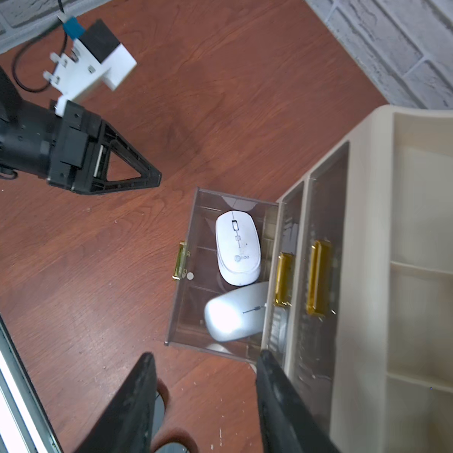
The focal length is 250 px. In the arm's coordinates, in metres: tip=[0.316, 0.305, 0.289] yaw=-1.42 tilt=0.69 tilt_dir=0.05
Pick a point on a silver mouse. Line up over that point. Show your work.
Silver mouse: at (235, 312)
Where the gripper would land: (195, 307)
Gap right in the image ≈ 0.051 m
Gap up in the image ≈ -0.002 m
Image right, in the arm's axes = (cos(yaw), sin(yaw)) = (cos(-1.42), sin(-1.42)) = (0.150, -0.989)
Image up, in the arm's axes = (-sin(yaw), cos(yaw)) = (0.989, 0.150)
Move = gap right × image right + gap up × image up = 0.051 × (0.150, -0.989) + (-0.002) × (0.989, 0.150) = (0.006, -0.051) m
Target = tip + move = (0.316, 0.305) + (0.006, -0.051) = (0.322, 0.254) m
Distance to move = √(0.006² + (-0.051)²) = 0.051 m
Lined up to begin with (within 0.02 m)? 0.051 ≥ 0.02, so no
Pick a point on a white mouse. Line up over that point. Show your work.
White mouse: at (238, 250)
Where the gripper would land: (195, 307)
Gap right in the image ≈ 0.054 m
Gap up in the image ≈ 0.073 m
Image right, in the arm's axes = (cos(yaw), sin(yaw)) = (cos(-1.42), sin(-1.42)) = (0.150, -0.989)
Image up, in the arm's axes = (-sin(yaw), cos(yaw)) = (0.989, 0.150)
Move = gap right × image right + gap up × image up = 0.054 × (0.150, -0.989) + 0.073 × (0.989, 0.150) = (0.080, -0.042) m
Target = tip + move = (0.316, 0.305) + (0.080, -0.042) = (0.396, 0.263) m
Distance to move = √(0.080² + (-0.042)²) = 0.090 m
Lined up to begin with (within 0.02 m)? 0.090 ≥ 0.02, so no
